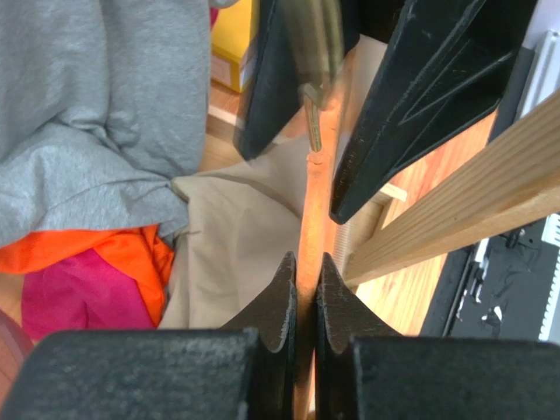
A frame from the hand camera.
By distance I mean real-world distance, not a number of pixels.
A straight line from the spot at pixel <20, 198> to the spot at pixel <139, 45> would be 175 mm long.
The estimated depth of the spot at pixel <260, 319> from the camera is 85 mm.
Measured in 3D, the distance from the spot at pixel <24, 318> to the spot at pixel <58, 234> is 154 mm.
